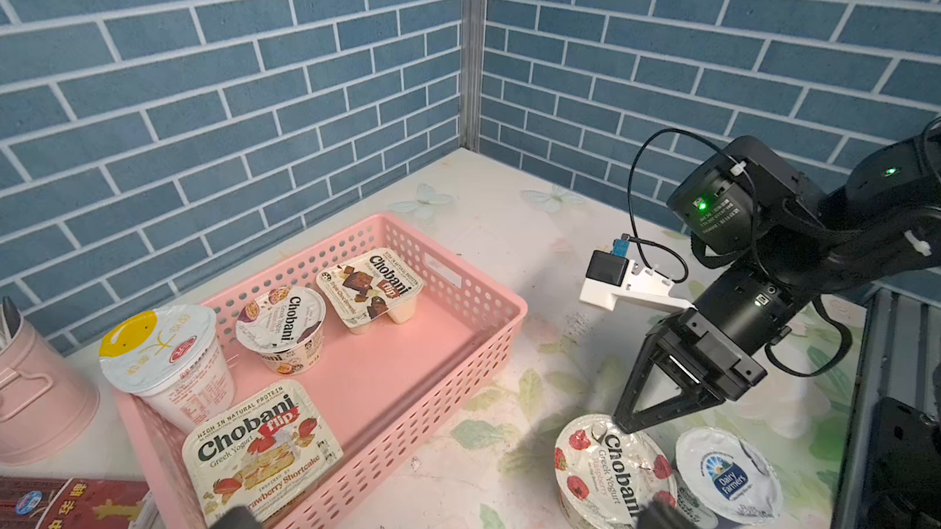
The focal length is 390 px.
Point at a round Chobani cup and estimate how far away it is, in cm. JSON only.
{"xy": [278, 327], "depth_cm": 42.3}
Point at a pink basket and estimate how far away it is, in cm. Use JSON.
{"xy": [387, 383], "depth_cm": 43.5}
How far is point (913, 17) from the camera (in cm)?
42.3
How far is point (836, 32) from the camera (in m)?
0.46
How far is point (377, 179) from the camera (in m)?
0.76
